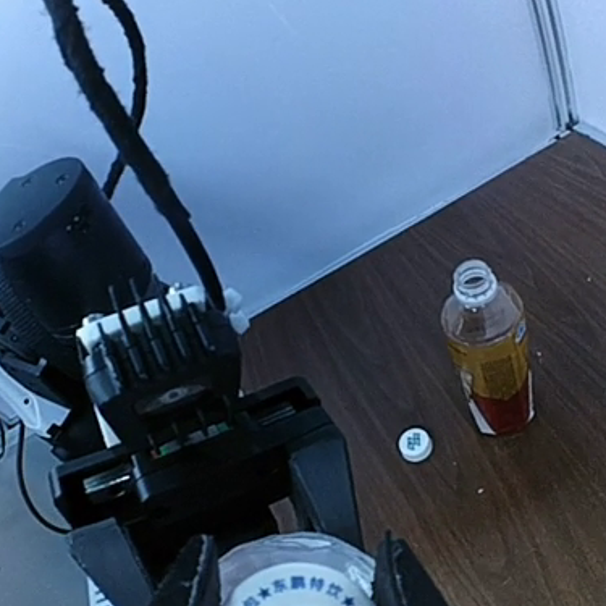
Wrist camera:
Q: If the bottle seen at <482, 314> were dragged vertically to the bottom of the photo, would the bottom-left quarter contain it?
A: no
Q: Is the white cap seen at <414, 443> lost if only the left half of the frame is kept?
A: yes
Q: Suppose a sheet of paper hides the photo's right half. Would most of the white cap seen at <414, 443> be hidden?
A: yes
